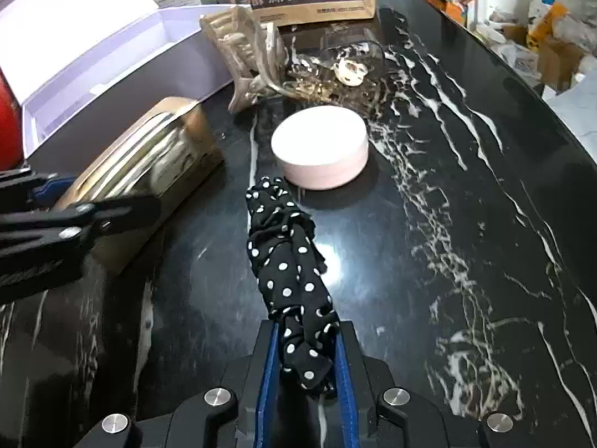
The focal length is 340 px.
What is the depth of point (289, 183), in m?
0.182
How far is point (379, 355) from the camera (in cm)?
12.3
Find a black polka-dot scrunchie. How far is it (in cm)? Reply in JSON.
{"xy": [289, 267], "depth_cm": 12.4}
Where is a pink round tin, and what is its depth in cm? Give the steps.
Position in the image: (320, 148)
Endpoints: (281, 166), (366, 128)
Size in pixels = √((366 − 281)² + (166 − 128)²) = 93 px
True size ≈ 4.7 cm
Depth = focal length × true size / size in pixels = 340 × 4.7 / 93 = 17.2 cm
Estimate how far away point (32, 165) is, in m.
0.181
